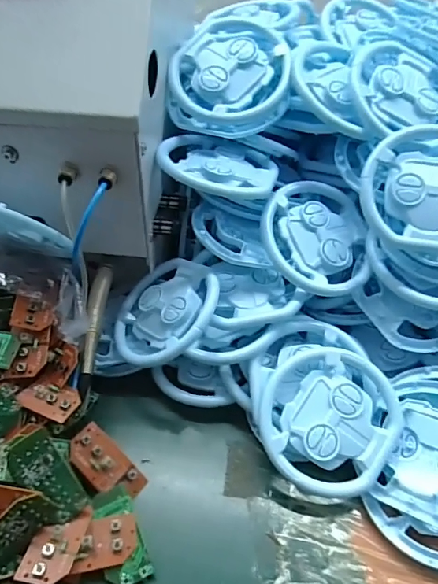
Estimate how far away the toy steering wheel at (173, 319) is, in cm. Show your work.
Opposite edges: (210, 269), (121, 358)
Actual span ≈ 10.5 cm
Span in pixels = √((210 - 121)² + (358 - 269)²) = 126 px
Focal length ≈ 440 px
Depth = focal length · actual span / span in pixels = 440 · 10.5 / 126 = 36.7 cm
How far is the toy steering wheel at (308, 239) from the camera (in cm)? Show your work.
Opposite edges: (317, 182), (317, 296)
Actual span ≈ 9.7 cm
Span in pixels = 296 - 182 = 114 px
Depth = focal length · actual span / span in pixels = 440 · 9.7 / 114 = 37.4 cm
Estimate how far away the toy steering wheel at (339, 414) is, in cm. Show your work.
Opposite edges: (329, 346), (329, 498)
Actual span ≈ 11.4 cm
Span in pixels = 498 - 346 = 152 px
Depth = focal length · actual span / span in pixels = 440 · 11.4 / 152 = 33.0 cm
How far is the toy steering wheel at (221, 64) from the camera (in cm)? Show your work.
Opposite edges: (168, 70), (290, 70)
Actual span ≈ 10.5 cm
Span in pixels = 290 - 168 = 122 px
Depth = focal length · actual span / span in pixels = 440 · 10.5 / 122 = 37.9 cm
